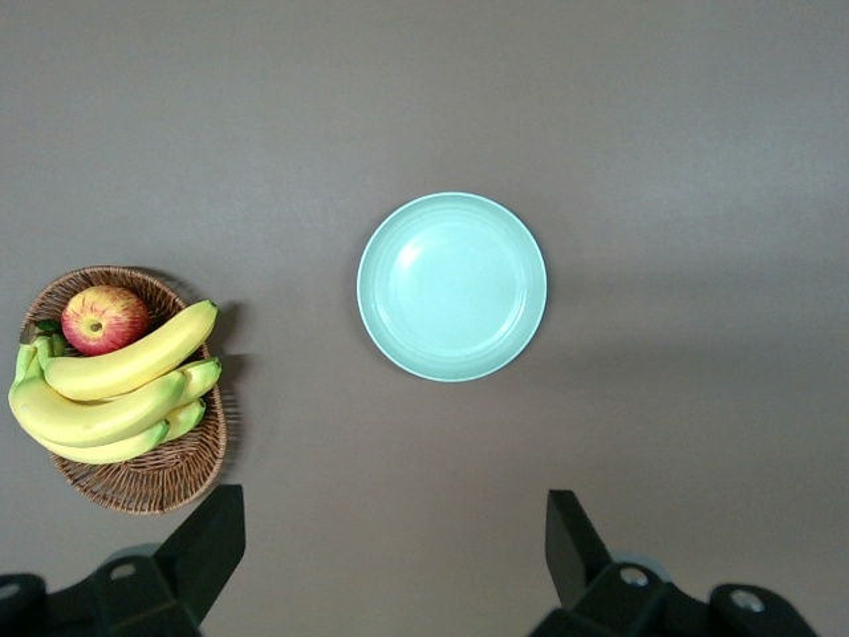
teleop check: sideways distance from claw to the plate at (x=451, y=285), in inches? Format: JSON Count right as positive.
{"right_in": 1.4}

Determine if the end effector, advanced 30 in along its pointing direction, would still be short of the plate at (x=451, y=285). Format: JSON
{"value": false}

